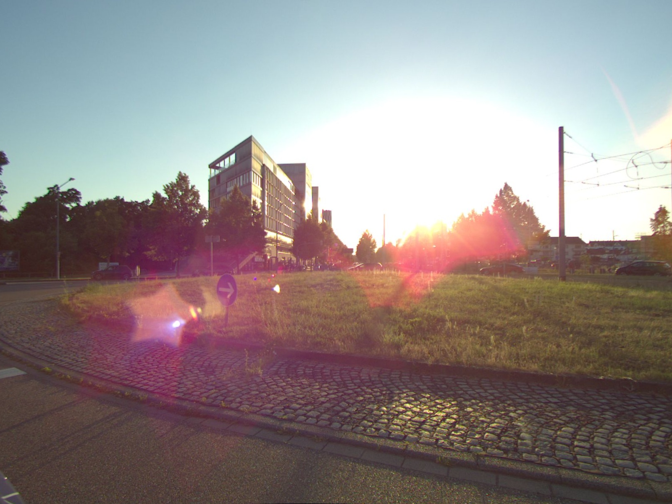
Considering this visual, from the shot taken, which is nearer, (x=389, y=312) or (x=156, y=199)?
(x=389, y=312)

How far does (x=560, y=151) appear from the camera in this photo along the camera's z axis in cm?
2428

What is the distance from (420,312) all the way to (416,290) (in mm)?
6178

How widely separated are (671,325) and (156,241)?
52.3 metres

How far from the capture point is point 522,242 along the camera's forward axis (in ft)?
231

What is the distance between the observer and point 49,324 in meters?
8.77

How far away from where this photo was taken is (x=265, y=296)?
43.8 ft

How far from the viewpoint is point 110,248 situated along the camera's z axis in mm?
46249

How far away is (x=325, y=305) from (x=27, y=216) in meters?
74.0

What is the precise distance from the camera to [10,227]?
56642 mm

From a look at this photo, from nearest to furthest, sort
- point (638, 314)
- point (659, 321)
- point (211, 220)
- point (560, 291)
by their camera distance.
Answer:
1. point (659, 321)
2. point (638, 314)
3. point (560, 291)
4. point (211, 220)

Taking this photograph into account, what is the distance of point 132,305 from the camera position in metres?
11.1

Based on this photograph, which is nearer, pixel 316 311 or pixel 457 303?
pixel 316 311

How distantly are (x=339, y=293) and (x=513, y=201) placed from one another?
222 feet

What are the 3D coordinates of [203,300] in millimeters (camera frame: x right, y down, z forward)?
(-4016, 1434, 12476)

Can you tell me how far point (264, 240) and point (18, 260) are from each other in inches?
1290

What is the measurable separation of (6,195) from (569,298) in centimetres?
7676

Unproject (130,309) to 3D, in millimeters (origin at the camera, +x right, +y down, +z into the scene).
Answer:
(-4807, 1314, 9486)

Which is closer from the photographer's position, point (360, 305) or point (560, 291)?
point (360, 305)

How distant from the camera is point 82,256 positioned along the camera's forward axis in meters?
67.0

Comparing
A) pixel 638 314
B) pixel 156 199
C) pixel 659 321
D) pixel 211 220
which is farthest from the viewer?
pixel 211 220

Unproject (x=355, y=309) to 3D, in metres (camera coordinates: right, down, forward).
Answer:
(0.41, 1.20, 9.13)

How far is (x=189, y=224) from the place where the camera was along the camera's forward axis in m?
53.4
